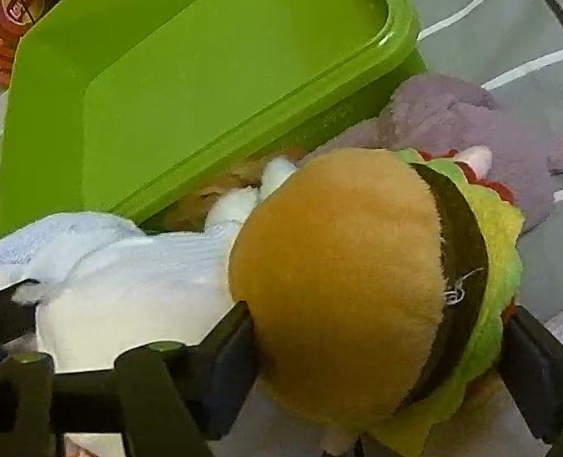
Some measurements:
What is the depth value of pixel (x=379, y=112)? 0.240 m.
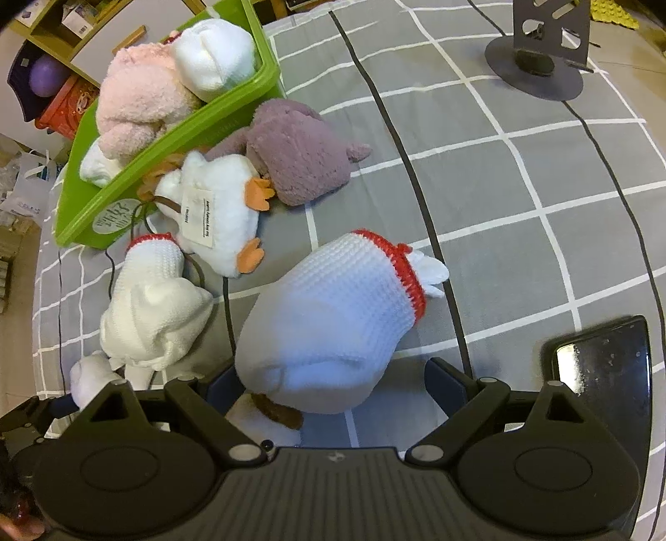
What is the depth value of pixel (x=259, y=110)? 0.157 m.
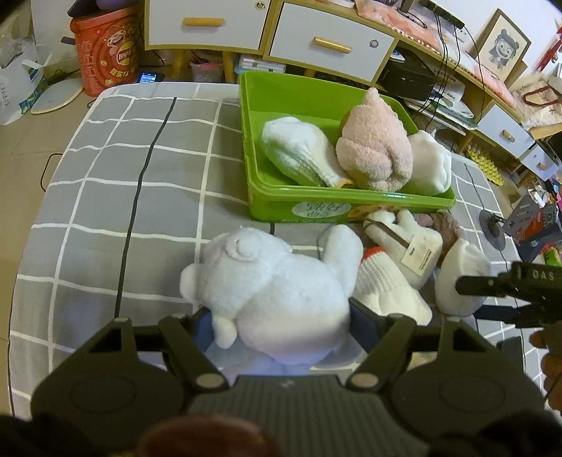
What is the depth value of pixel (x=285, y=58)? 0.683 m.
